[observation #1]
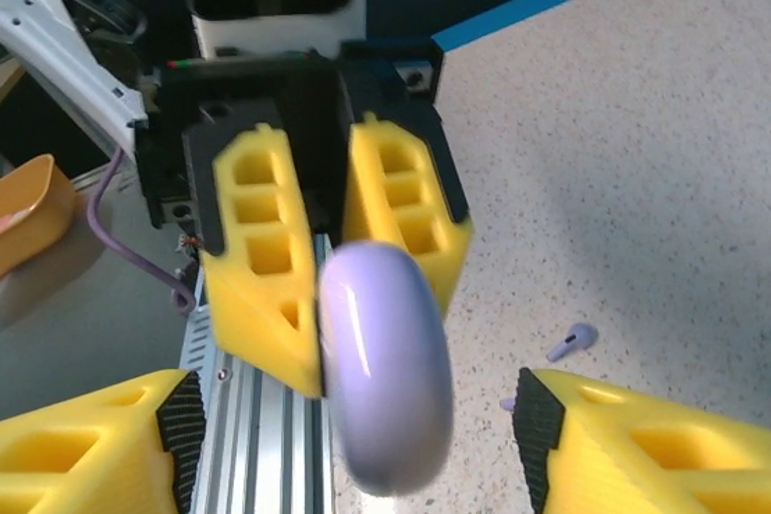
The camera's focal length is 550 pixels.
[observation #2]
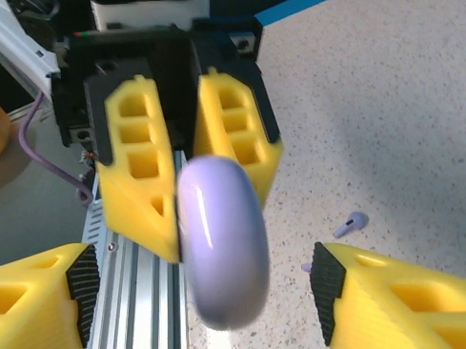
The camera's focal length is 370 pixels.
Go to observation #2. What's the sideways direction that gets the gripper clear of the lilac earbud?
left

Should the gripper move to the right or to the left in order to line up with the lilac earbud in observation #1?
right

